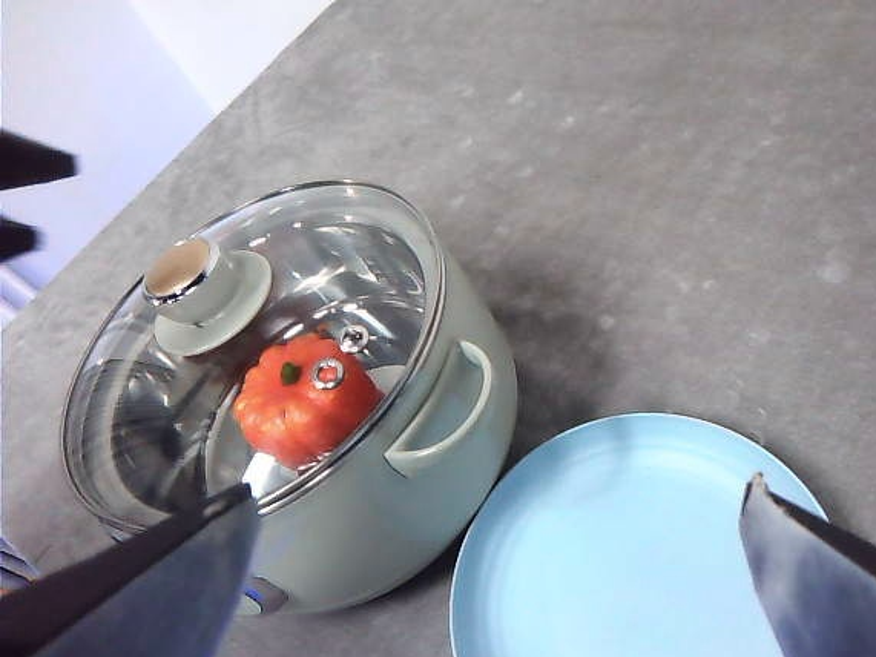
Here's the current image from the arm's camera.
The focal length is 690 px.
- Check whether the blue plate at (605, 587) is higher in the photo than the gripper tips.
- No.
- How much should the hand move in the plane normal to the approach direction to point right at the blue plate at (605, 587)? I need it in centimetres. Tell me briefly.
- It's 5.6 centimetres to the right and 17.5 centimetres down.
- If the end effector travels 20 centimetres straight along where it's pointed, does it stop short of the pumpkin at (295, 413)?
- yes
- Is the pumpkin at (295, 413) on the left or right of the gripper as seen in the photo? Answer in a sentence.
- With respect to the fingers, the pumpkin at (295, 413) is located on the left.
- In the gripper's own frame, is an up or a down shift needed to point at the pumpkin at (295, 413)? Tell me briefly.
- Move down.
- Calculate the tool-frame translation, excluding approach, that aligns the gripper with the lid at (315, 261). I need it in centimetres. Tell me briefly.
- You'd move 12.6 centimetres to the left and 3.1 centimetres down.
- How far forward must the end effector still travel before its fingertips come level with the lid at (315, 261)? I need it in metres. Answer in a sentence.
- The fingertips would come level with the lid at (315, 261) after a forward move of 0.346 metres.
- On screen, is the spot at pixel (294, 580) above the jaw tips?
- No.
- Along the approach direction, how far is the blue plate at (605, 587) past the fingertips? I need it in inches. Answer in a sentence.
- The approach-axis offset between the TCP and the blue plate at (605, 587) is 7.5 inches.
